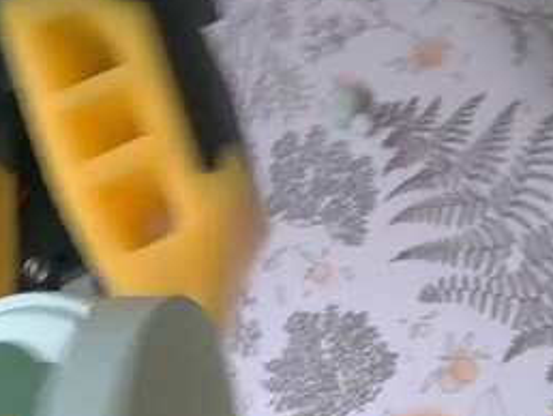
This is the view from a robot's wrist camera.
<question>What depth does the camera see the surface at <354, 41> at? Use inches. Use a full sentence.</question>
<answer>The distance between the lens and the surface at <354, 41> is 17.3 inches.</answer>
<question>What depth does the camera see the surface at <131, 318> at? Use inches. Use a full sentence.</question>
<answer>The distance between the lens and the surface at <131, 318> is 3.6 inches.</answer>
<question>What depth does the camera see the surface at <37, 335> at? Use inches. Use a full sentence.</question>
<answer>The distance between the lens and the surface at <37, 335> is 4.5 inches.</answer>
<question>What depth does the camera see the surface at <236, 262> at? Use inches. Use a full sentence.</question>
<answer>The distance between the lens and the surface at <236, 262> is 4.9 inches.</answer>
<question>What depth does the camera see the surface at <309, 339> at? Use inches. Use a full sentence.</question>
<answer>The distance between the lens and the surface at <309, 339> is 15.4 inches.</answer>
